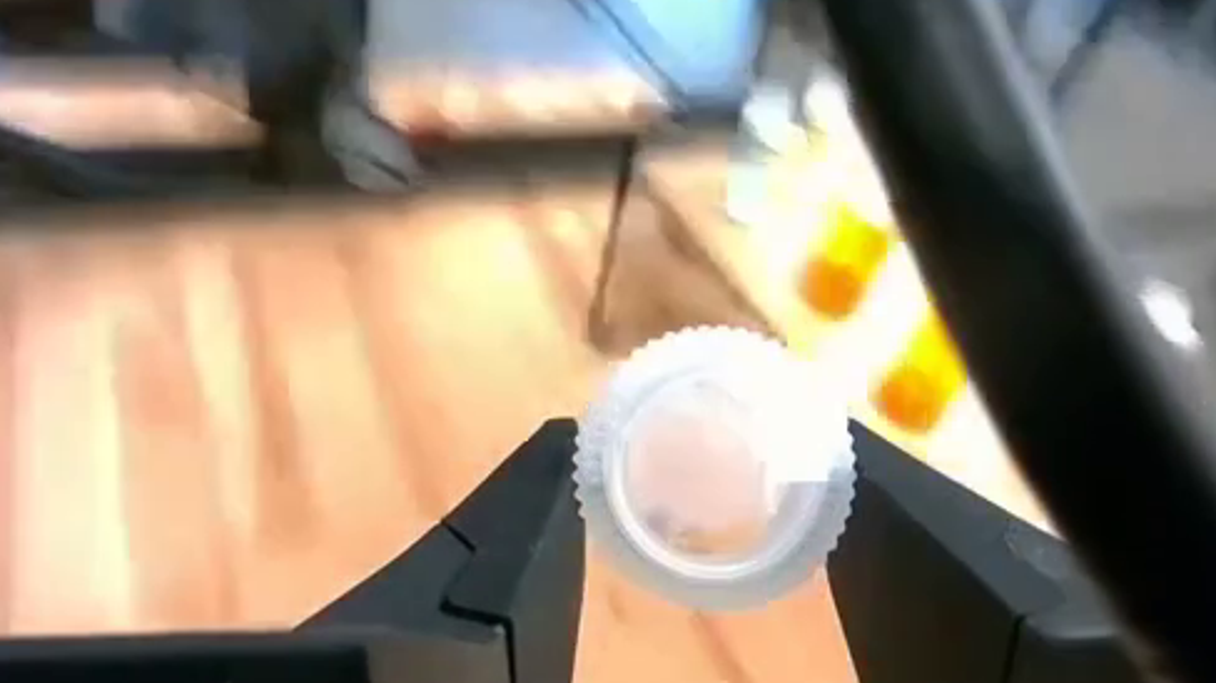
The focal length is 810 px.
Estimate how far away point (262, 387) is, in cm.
47.2
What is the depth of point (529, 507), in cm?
7.9
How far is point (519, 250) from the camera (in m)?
0.619
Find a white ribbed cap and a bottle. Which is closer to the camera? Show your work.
White ribbed cap: pixel (716, 442), depth ≈ 9.0 cm
Bottle: pixel (923, 382), depth ≈ 35.7 cm
Depths: 9.0 < 35.7
Answer: white ribbed cap
